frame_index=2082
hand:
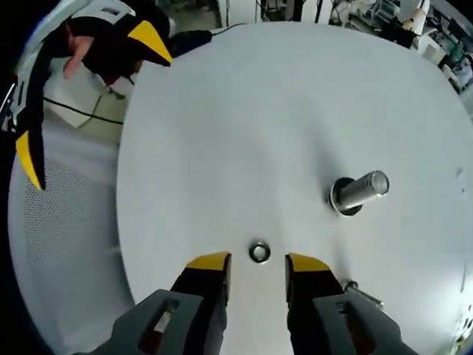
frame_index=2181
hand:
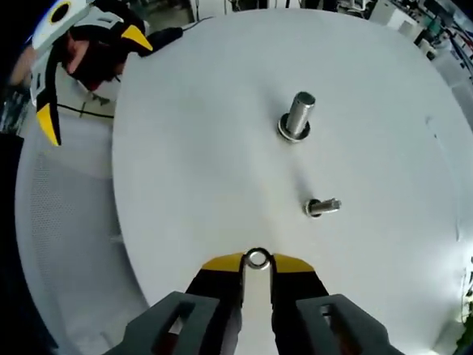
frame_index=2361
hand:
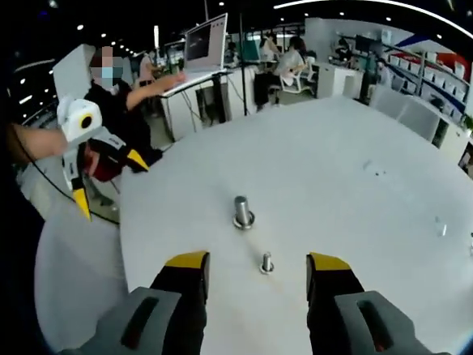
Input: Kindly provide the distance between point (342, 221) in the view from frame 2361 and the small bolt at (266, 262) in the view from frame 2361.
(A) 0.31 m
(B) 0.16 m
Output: (B) 0.16 m
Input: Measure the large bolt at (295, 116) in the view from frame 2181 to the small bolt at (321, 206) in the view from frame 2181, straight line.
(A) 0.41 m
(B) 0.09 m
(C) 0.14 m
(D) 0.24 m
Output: (B) 0.09 m
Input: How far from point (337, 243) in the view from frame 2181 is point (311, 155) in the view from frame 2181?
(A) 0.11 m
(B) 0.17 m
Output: (A) 0.11 m
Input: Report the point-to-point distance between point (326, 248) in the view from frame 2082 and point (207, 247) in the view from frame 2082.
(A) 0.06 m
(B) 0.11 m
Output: (B) 0.11 m
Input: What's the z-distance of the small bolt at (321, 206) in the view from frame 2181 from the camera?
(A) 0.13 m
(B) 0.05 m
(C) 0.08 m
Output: (A) 0.13 m
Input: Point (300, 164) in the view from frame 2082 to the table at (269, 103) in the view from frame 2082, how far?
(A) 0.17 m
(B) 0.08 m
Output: (B) 0.08 m
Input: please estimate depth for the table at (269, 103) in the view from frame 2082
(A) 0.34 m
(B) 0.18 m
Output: (B) 0.18 m
